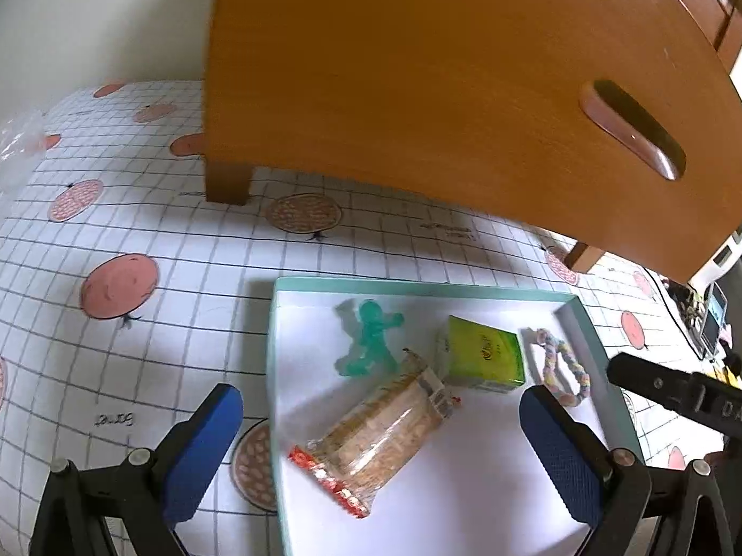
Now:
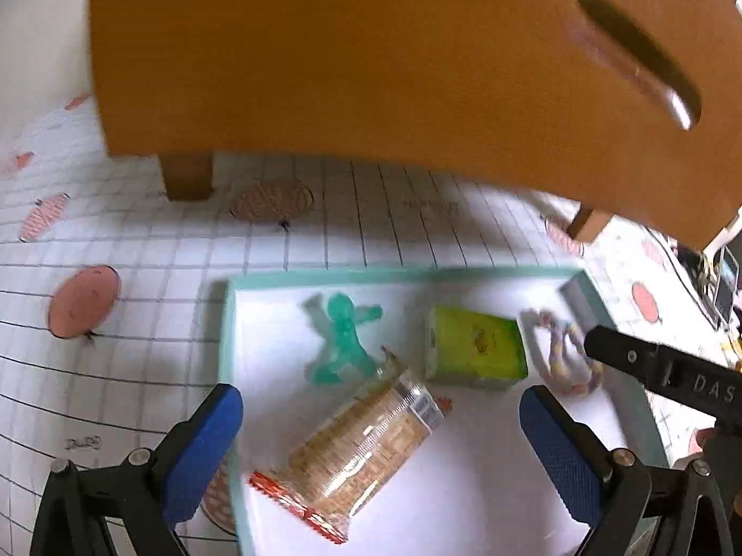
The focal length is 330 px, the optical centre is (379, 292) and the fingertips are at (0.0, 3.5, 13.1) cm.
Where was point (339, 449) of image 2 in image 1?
[370, 429]
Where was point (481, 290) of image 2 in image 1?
[488, 307]
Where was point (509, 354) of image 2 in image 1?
[511, 363]
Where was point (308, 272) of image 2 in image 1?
[339, 279]
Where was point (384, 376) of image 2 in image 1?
[406, 372]
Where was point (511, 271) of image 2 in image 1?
[514, 293]
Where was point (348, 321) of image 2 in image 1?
[377, 324]
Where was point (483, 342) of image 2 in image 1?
[489, 350]
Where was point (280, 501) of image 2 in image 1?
[314, 475]
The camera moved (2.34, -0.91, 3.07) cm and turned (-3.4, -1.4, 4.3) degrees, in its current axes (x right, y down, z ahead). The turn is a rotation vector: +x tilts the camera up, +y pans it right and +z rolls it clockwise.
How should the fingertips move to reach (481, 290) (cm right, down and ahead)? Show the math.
In image 1: (488, 307)
Lens distortion: too large to triangulate
Depth ≈ 25.1 cm
Right of the camera ≈ 8.0 cm
Down from the camera ≈ -0.2 cm
From the fingertips = (right, down, depth) - fingertips = (8.0, -0.2, 25.1) - (0.0, 3.5, 13.1) = (8.0, -3.7, 12.0) cm
Would closing now pinch that exact spot? no
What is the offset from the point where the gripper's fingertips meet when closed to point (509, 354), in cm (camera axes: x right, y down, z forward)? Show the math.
In image 1: (511, 363)
Lens distortion: small
Corrected for the turn = (511, 363) rotated by (3.4, 1.4, -4.3) degrees = (523, 333)
Shift in y = 333 - 354 = -21 px
Pixels from centre = 333 - 292 = 41 px
Depth = (focal length * move down - pixels from centre * move ahead) / shift = (330 * (-0.91) - 41 * 3.07) / (-21) = (-300.3 - 125.87) / (-21) = -426.17 / (-21) = 20.3 cm
Right of the camera ≈ 8.6 cm
Down from the camera ≈ 4.1 cm
From the fingertips = (right, down, depth) - fingertips = (8.6, 4.1, 20.3) - (0.0, 3.5, 13.1) = (8.6, 0.6, 7.2) cm
Would closing now pinch that exact spot? no
